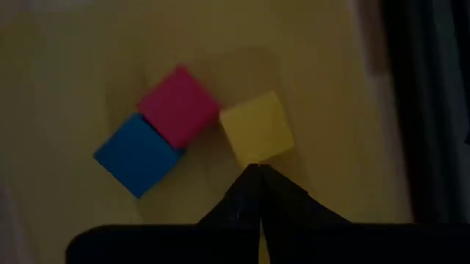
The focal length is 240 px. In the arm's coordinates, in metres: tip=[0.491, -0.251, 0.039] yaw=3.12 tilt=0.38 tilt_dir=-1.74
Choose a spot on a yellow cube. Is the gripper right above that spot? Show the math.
Yellow cube: at (256, 126)
Spot straight below the gripper: (249, 163)
Gap right in the image ≈ 0.000 m
Gap up in the image ≈ 0.022 m
Image right, in the arm's axes = (cos(yaw), sin(yaw)) = (cos(3.12), sin(3.12)) = (-1.000, 0.022)
Image up, in the arm's axes = (-sin(yaw), cos(yaw)) = (-0.022, -1.000)
Move = gap right × image right + gap up × image up = 0.000 × (-1.000, 0.022) + 0.022 × (-0.022, -1.000) = (0.000, -0.022) m
Target = tip + move = (0.491, -0.251) + (0.000, -0.022) = (0.491, -0.273) m
Distance to move = √(0.000² + (-0.022)²) = 0.022 m
Lined up (within 0.02 m)? 0.022 ≥ 0.02, so no
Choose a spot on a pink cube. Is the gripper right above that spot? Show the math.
Pink cube: at (178, 105)
Spot straight below the gripper: (249, 163)
Gap right in the image ≈ -0.039 m
Gap up in the image ≈ 0.032 m
Image right, in the arm's axes = (cos(yaw), sin(yaw)) = (cos(3.12), sin(3.12)) = (-1.000, 0.022)
Image up, in the arm's axes = (-sin(yaw), cos(yaw)) = (-0.022, -1.000)
Move = gap right × image right + gap up × image up = -0.039 × (-1.000, 0.022) + 0.032 × (-0.022, -1.000) = (0.038, -0.033) m
Target = tip + move = (0.491, -0.251) + (0.038, -0.033) = (0.529, -0.284) m
Distance to move = √(0.038² + (-0.033)²) = 0.050 m
Lined up (within 0.02 m)? 0.050 ≥ 0.02, so no
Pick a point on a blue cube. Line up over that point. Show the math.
Blue cube: at (136, 153)
Spot straight below the gripper: (249, 163)
Gap right in the image ≈ -0.059 m
Gap up in the image ≈ 0.008 m
Image right, in the arm's axes = (cos(yaw), sin(yaw)) = (cos(3.12), sin(3.12)) = (-1.000, 0.022)
Image up, in the arm's axes = (-sin(yaw), cos(yaw)) = (-0.022, -1.000)
Move = gap right × image right + gap up × image up = -0.059 × (-1.000, 0.022) + 0.008 × (-0.022, -1.000) = (0.059, -0.009) m
Target = tip + move = (0.491, -0.251) + (0.059, -0.009) = (0.550, -0.260) m
Distance to move = √(0.059² + (-0.009)²) = 0.060 m
Lined up to begin with (within 0.02 m)? 0.060 ≥ 0.02, so no
